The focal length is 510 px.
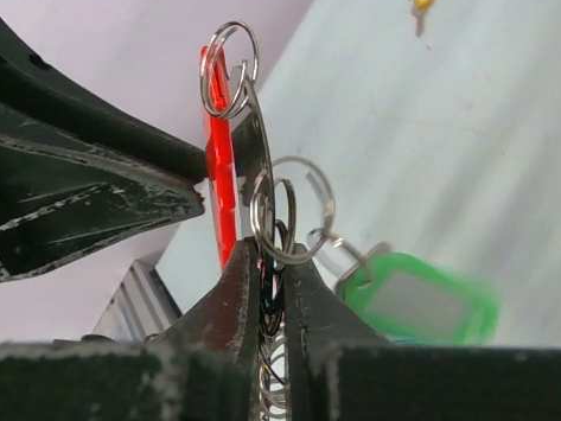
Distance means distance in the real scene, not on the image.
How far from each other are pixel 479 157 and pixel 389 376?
0.384m

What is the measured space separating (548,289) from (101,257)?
629 mm

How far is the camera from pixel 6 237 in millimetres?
190

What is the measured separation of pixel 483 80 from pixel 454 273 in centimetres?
16.6

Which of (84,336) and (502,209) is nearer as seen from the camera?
(502,209)

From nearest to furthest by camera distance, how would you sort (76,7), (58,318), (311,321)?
1. (311,321)
2. (76,7)
3. (58,318)

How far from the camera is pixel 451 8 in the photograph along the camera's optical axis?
481 mm

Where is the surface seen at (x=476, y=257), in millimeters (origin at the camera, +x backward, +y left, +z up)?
(-353, -135, -32)

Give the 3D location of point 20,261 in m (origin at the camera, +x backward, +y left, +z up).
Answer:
(-0.194, 0.099, -0.019)

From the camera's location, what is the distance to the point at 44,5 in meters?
0.625

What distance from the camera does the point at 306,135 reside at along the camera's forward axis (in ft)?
1.896

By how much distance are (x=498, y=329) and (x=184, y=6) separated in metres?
0.589

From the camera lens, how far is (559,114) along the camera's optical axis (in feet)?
1.149

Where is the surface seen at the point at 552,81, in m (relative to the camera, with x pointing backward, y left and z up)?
(-0.365, -0.197, 0.094)

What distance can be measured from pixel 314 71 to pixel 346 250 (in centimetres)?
28.7

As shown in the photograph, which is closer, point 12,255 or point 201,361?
point 201,361

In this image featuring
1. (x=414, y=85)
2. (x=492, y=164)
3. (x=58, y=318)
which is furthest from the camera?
(x=58, y=318)

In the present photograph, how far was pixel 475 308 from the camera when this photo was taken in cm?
33.9

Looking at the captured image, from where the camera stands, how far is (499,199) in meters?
0.358

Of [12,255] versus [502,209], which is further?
[502,209]

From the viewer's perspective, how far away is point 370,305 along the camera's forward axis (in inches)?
15.54

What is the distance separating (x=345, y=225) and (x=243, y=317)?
383 mm

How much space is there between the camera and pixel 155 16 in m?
0.688
